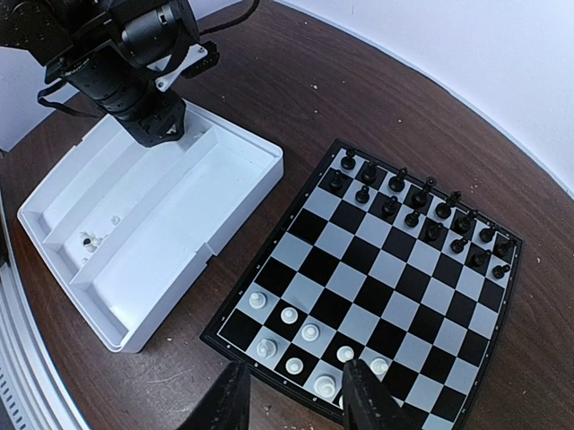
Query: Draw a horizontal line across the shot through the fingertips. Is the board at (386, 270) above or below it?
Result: above
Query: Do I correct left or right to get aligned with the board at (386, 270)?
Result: right
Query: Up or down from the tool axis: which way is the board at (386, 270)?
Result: down
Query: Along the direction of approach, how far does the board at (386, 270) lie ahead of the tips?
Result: about 7.4 inches
